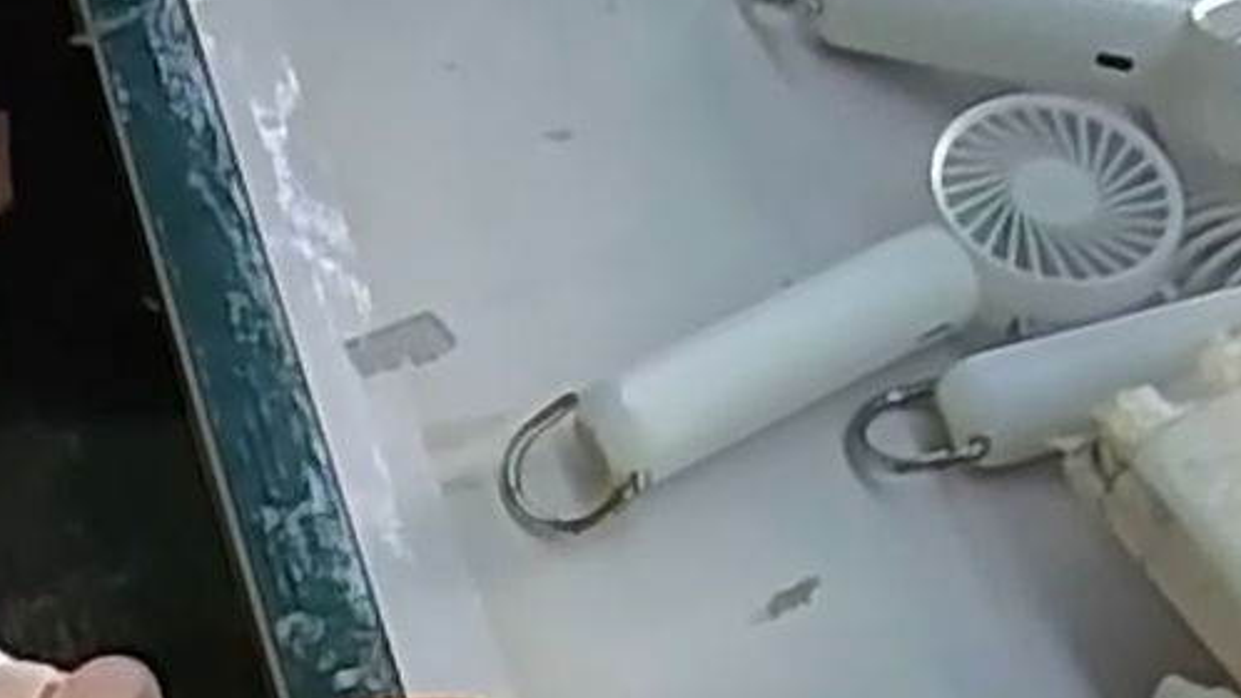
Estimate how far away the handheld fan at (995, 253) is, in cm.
40.8
